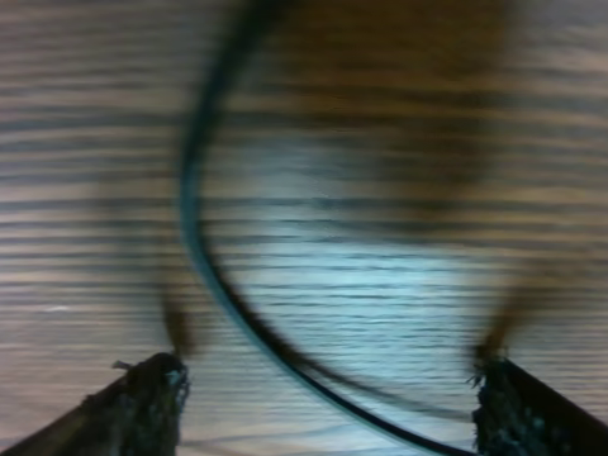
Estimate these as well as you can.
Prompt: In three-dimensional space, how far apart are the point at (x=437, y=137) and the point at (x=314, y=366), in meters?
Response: 0.064 meters

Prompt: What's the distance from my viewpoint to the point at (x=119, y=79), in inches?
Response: 2.7 inches

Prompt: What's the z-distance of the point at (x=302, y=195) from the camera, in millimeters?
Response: 76 millimeters

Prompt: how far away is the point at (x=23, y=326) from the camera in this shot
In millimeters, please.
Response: 105 millimeters

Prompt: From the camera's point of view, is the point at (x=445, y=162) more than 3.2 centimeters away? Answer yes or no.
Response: yes

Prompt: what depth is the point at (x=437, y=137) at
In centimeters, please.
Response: 6.7 centimeters

